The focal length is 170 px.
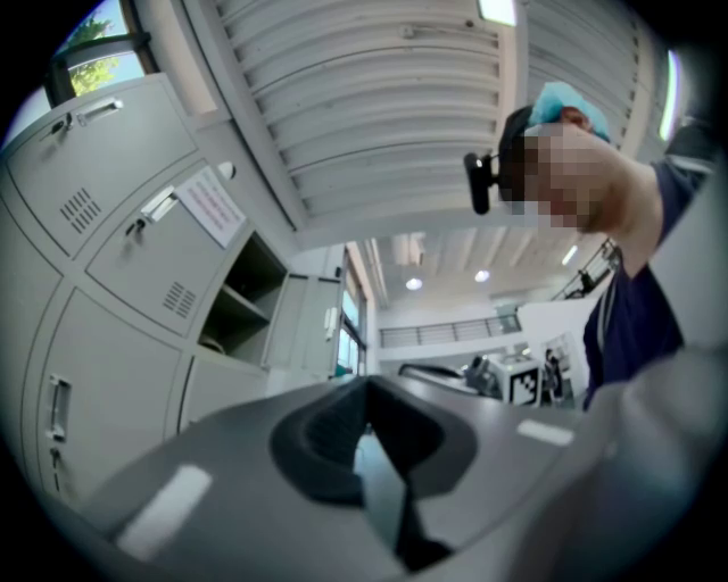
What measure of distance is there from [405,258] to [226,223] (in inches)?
203.10

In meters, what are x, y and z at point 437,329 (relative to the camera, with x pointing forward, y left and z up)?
(6.177, -2.724, -1.431)

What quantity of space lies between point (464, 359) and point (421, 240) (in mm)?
4432

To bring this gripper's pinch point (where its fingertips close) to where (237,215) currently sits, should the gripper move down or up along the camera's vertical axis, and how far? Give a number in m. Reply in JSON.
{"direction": "up", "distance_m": 0.303}

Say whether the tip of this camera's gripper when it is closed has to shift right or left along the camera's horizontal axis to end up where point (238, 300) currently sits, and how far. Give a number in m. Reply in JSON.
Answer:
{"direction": "left", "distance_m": 0.445}

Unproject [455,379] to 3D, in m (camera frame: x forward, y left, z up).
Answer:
(0.223, -0.134, -0.131)

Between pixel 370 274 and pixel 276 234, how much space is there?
445.7 cm

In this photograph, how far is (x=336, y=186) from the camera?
145.3 centimetres

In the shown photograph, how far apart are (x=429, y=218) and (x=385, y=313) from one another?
5573 mm

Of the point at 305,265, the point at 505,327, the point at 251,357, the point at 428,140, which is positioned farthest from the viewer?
the point at 505,327

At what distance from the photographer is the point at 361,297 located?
599.1cm

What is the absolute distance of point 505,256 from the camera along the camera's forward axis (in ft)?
15.864

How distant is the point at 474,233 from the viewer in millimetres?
4248

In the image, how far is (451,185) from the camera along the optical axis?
1400 mm

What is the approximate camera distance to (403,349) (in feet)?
19.940

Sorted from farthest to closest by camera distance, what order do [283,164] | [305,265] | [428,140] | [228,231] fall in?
[305,265]
[283,164]
[428,140]
[228,231]

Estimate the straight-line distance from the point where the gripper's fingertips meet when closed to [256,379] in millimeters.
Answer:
553

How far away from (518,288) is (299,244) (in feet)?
23.936

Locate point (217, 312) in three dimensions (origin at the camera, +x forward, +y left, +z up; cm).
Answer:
(59.5, 63.0, -8.7)

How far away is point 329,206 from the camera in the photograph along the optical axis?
162.4 centimetres

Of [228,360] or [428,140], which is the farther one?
[428,140]

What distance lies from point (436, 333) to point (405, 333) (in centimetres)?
116.6

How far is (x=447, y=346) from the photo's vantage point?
19.004 ft

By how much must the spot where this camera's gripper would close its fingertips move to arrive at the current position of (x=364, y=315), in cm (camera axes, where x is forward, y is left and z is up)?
(591.0, 5.4, -79.3)

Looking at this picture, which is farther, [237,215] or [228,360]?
[237,215]

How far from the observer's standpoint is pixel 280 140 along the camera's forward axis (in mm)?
1055
